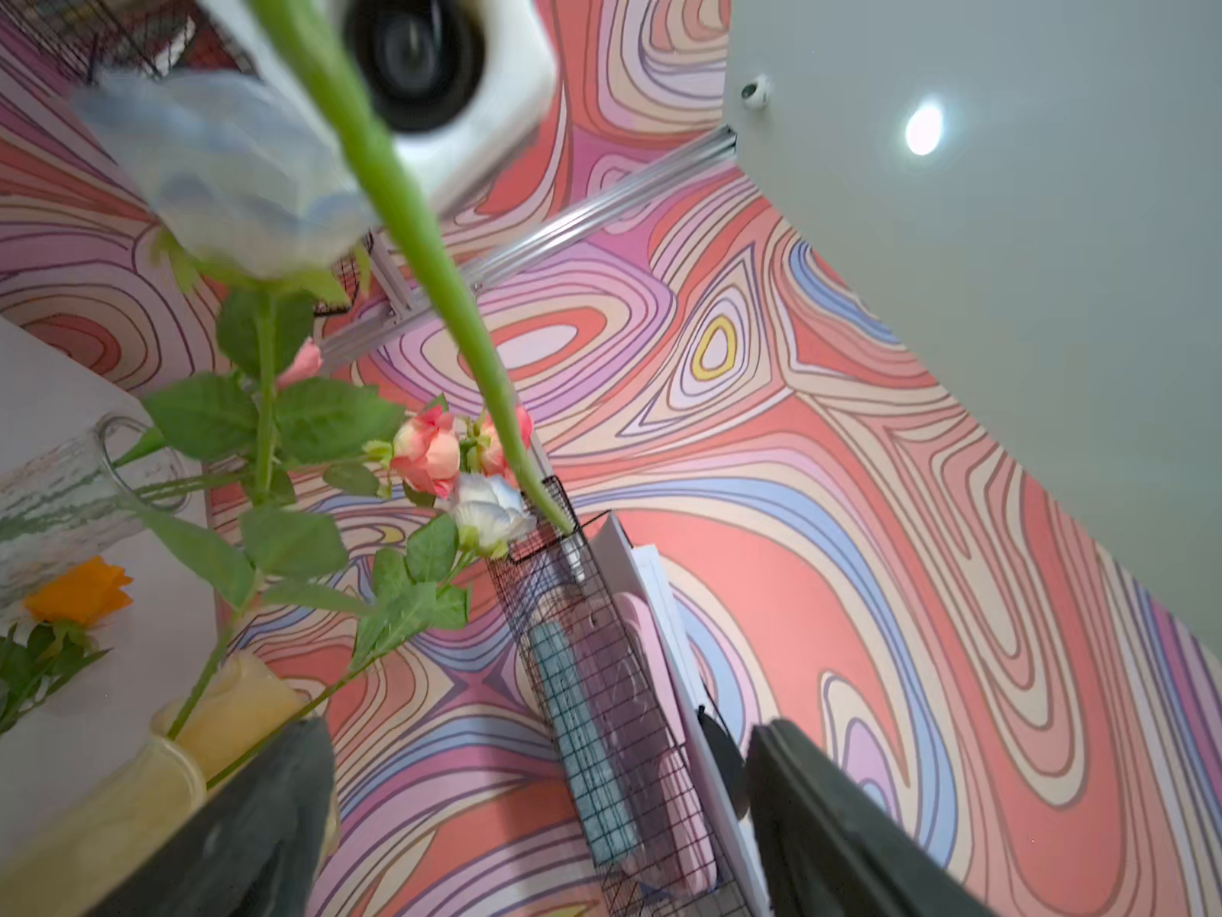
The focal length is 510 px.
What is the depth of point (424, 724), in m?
0.603
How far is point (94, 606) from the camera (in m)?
0.466
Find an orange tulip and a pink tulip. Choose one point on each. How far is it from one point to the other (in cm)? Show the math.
Orange tulip: pixel (83, 594), depth: about 45.9 cm
Pink tulip: pixel (425, 444), depth: about 40.6 cm
Offset across the image: about 34.2 cm
Depth offset = 45.9 - 40.6 = 5.3 cm
Distance = sqrt(offset across the image^2 + depth offset^2) = sqrt(34.2^2 + 5.3^2) = 34.6 cm
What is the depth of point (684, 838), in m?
0.365
